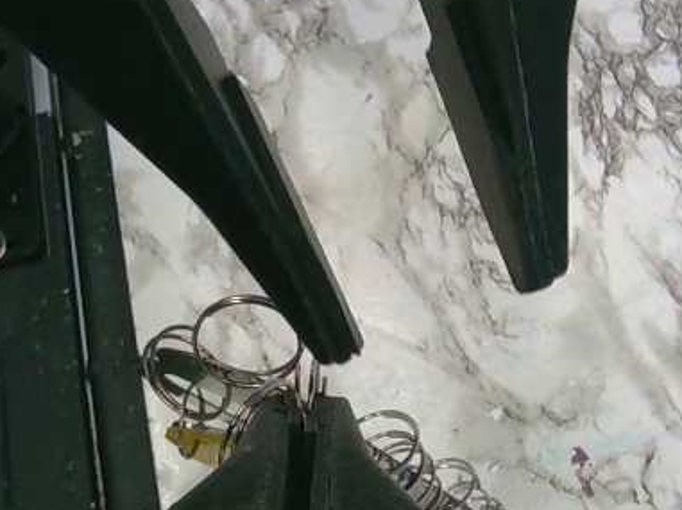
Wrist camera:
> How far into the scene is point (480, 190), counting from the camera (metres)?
0.117 metres
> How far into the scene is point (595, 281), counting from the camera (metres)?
0.392 metres
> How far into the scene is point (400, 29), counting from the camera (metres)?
0.492 metres
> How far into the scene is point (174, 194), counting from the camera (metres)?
0.429 metres
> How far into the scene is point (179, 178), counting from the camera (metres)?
0.089 metres
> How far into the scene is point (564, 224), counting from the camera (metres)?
0.107 metres
